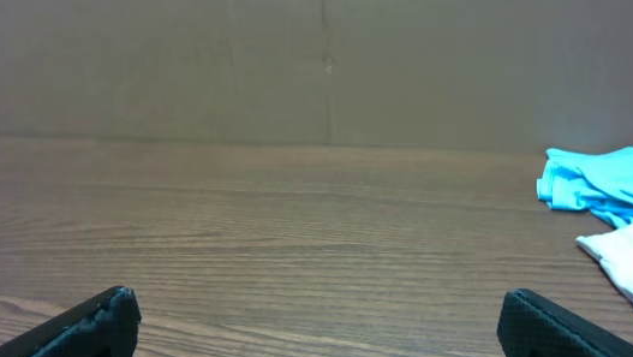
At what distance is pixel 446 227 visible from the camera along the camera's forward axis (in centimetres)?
42.9

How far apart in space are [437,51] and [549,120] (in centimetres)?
19.5

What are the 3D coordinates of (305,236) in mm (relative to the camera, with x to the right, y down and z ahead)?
(-12, 63, 429)

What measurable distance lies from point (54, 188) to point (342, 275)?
17.75 inches

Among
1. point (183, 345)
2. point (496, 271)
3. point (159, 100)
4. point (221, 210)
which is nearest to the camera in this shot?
point (183, 345)

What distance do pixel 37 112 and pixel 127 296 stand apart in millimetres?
816

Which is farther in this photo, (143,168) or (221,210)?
(143,168)

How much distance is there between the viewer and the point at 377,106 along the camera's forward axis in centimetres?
59.8

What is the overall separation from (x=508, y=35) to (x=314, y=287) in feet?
1.39

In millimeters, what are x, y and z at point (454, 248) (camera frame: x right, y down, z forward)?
(140, 71, 397)

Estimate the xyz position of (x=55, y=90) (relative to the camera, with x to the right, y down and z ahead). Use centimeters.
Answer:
(-47.3, -15.9, 69.8)

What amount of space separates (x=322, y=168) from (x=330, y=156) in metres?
0.04

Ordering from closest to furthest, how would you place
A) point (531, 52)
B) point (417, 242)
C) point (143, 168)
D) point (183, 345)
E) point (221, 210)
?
point (183, 345) → point (417, 242) → point (221, 210) → point (531, 52) → point (143, 168)

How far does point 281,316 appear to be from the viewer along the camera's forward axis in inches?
13.01

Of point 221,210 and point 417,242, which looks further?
point 221,210

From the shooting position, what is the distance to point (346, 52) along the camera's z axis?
22.33 inches

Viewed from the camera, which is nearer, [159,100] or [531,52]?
[531,52]

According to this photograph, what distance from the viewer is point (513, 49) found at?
52.4cm

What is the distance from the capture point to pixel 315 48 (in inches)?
22.59

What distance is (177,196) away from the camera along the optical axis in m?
0.52

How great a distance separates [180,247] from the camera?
16.64 inches

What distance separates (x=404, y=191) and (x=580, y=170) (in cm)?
21.1

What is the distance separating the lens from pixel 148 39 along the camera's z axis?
2.017 feet
